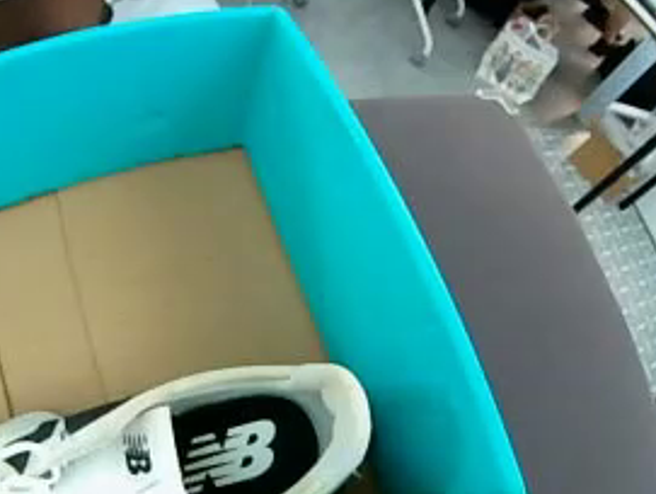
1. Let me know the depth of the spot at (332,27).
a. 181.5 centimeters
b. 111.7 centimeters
a
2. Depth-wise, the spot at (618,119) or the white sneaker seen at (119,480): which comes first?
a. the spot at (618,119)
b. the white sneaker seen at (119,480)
b
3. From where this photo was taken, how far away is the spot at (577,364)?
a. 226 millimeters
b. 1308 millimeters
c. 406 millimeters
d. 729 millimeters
c
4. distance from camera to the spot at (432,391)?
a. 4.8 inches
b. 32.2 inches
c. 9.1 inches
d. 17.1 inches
c
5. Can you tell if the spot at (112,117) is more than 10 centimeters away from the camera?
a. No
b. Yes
b
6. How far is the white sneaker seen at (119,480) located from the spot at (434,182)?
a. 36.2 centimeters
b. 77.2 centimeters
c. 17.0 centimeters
a
